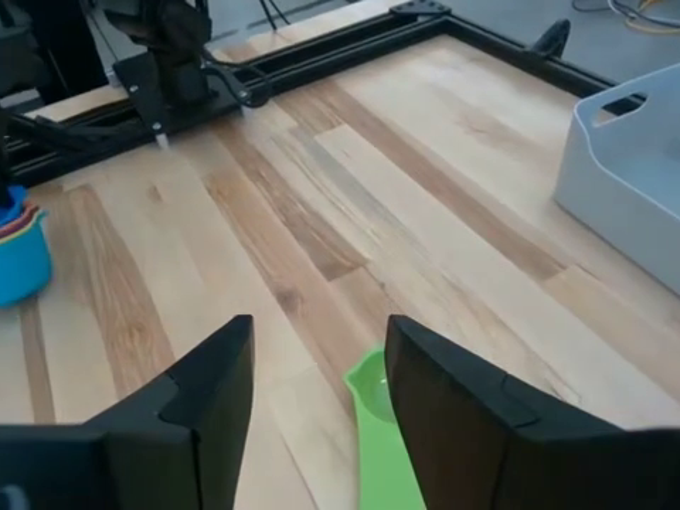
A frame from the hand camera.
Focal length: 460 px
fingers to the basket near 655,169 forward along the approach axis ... 0.311 m
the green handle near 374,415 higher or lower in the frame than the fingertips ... lower
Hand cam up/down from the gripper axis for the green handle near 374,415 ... down
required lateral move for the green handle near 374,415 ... right
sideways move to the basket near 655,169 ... 0.322 m right
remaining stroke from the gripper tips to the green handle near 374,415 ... 0.124 m
